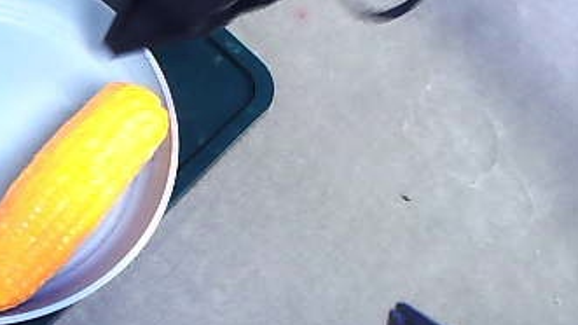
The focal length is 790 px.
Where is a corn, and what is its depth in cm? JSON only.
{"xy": [84, 168], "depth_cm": 38.6}
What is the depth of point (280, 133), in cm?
47.4
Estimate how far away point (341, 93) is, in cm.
49.8
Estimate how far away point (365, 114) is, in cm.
49.5
